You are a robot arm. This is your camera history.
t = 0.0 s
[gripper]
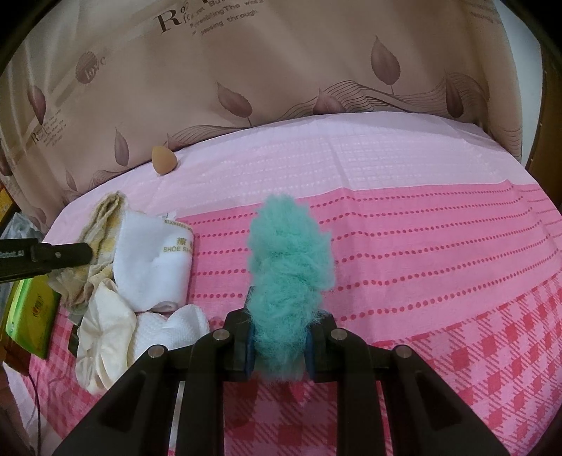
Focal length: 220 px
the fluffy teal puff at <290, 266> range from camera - 3.4 inches
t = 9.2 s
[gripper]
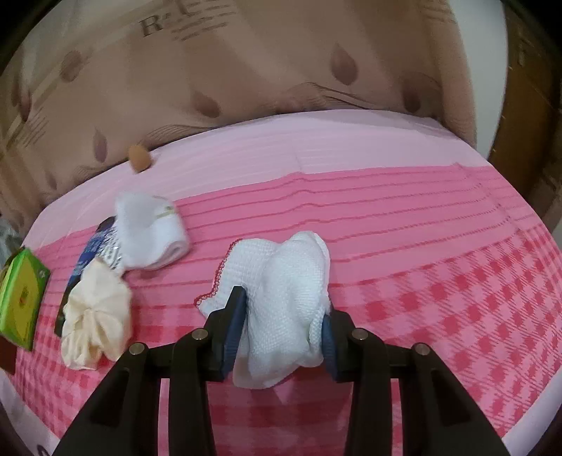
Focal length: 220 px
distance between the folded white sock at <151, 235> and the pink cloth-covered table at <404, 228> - 8.6 inches
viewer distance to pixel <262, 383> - 3.7 inches
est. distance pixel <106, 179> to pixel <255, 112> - 13.2 inches
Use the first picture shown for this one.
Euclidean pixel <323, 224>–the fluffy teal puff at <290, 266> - 3.6 inches
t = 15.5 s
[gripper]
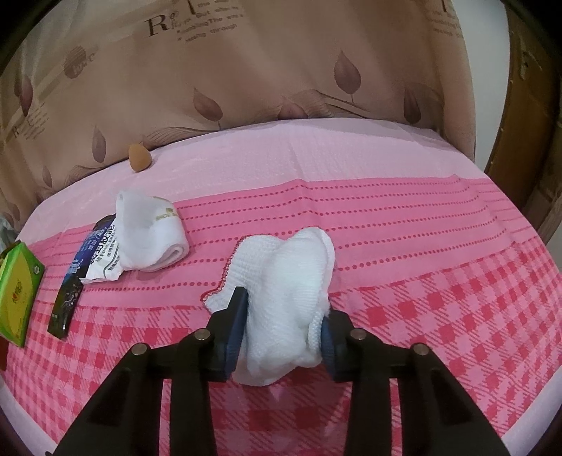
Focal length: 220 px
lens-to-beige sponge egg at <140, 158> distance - 11.8 inches
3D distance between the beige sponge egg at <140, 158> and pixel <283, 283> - 14.1 inches
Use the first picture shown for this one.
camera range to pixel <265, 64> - 9.5 inches
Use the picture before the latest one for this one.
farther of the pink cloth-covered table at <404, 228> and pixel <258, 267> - the pink cloth-covered table at <404, 228>
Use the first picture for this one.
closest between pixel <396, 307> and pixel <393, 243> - pixel <396, 307>
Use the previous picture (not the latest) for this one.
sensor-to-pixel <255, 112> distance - 13.6 inches
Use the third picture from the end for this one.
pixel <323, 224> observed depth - 6.6 inches
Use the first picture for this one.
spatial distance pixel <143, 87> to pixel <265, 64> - 9.1 inches
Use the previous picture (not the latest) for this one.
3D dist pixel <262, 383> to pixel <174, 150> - 15.3 inches
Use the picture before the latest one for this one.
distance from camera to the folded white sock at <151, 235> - 6.5 inches
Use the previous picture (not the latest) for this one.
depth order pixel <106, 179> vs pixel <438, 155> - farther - pixel <106, 179>
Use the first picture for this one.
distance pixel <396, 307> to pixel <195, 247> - 6.5 inches
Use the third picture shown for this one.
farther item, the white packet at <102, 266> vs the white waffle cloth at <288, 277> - the white packet
